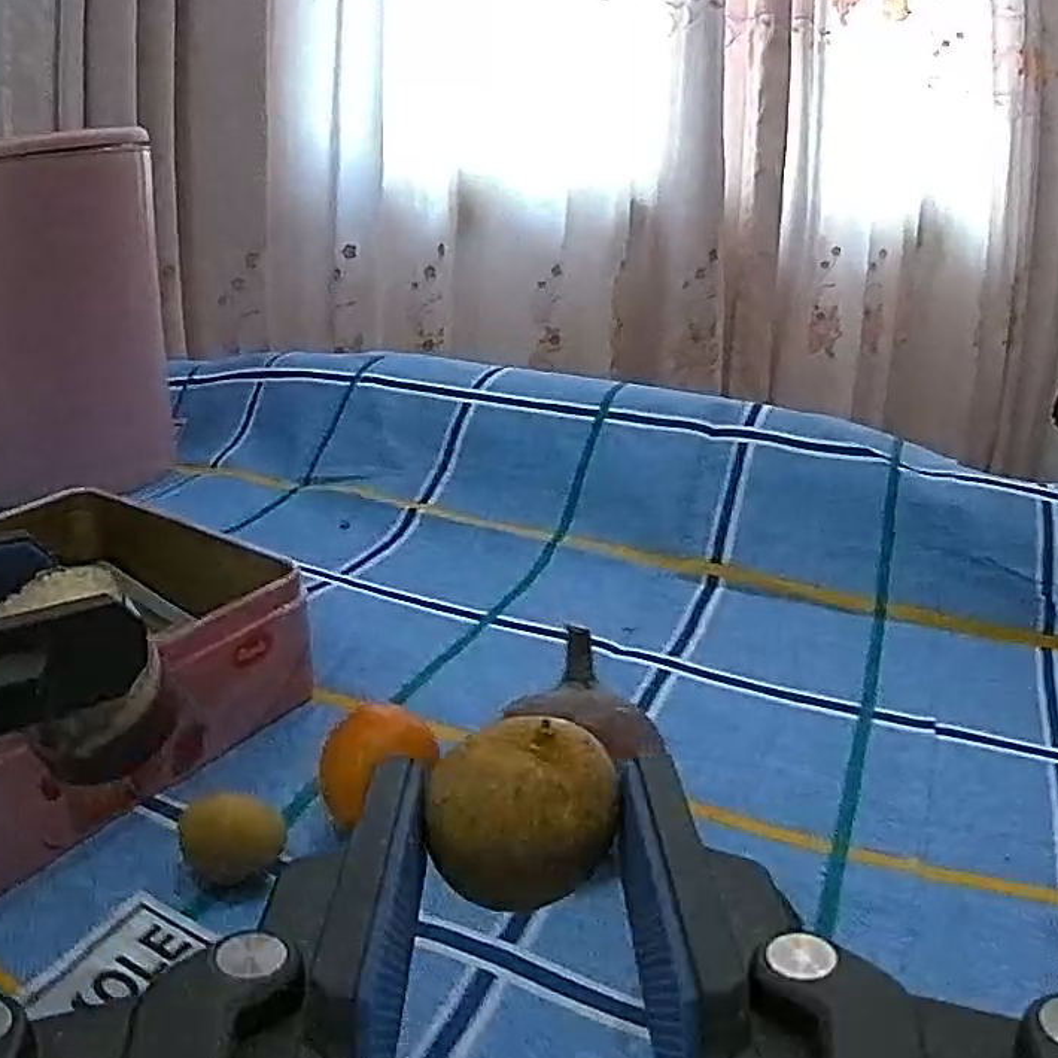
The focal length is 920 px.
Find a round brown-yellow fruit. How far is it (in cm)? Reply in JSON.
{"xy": [523, 799], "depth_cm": 10.9}
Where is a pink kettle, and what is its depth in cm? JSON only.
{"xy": [36, 370], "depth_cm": 45.9}
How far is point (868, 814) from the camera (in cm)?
26.1
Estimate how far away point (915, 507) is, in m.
0.39
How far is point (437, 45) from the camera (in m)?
1.11
